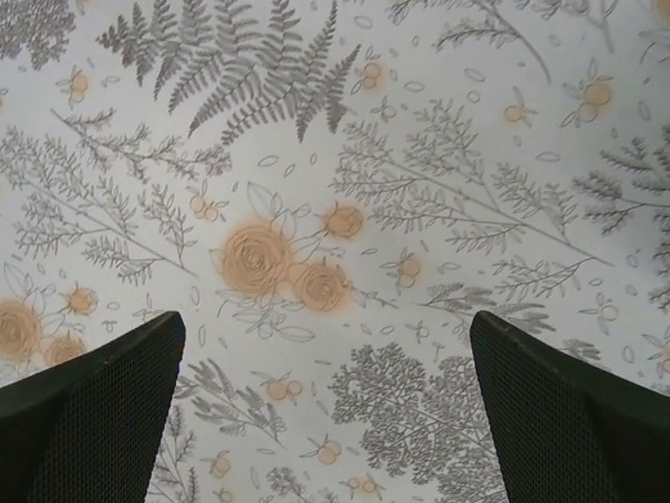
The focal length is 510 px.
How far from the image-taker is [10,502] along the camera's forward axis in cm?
6.9

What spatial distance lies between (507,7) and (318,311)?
19.2 cm

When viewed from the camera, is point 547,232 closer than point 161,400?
No

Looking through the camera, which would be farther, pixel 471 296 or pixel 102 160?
pixel 102 160

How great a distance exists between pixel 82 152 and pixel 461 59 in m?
0.23

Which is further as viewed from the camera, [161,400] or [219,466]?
[219,466]

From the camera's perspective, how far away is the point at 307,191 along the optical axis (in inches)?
11.29

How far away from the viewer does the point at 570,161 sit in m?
0.26

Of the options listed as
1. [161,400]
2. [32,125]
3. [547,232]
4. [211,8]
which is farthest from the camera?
[32,125]

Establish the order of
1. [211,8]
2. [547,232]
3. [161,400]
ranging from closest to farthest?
[161,400] < [547,232] < [211,8]

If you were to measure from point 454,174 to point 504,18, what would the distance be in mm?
84

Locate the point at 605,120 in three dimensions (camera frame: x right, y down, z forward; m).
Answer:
(0.139, -0.068, 0.260)

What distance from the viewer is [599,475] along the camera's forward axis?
0.256 feet

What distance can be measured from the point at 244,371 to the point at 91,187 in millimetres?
147

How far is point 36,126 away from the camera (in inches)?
12.26

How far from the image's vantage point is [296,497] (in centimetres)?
29.9

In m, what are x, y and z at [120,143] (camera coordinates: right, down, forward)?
(-0.130, -0.065, 0.303)

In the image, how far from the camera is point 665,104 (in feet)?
0.84

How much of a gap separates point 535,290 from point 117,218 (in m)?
0.25

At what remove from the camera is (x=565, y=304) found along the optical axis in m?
0.27

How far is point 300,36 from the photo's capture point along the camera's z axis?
282 millimetres

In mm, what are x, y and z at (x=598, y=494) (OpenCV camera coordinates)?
(41, 38, 78)

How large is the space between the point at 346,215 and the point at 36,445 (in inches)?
8.72
